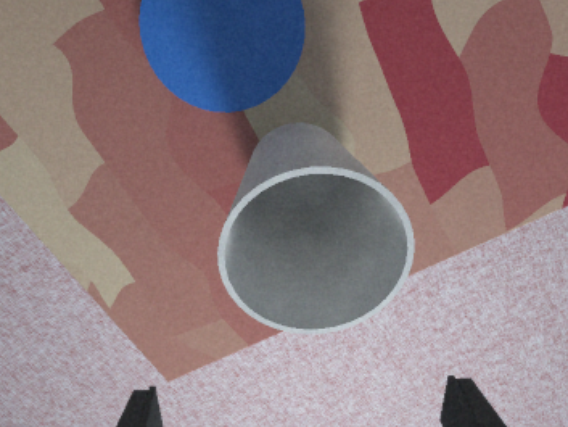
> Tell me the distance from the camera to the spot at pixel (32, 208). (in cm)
31 cm
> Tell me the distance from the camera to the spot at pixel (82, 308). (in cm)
118 cm
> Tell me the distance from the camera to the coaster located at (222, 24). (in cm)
26 cm
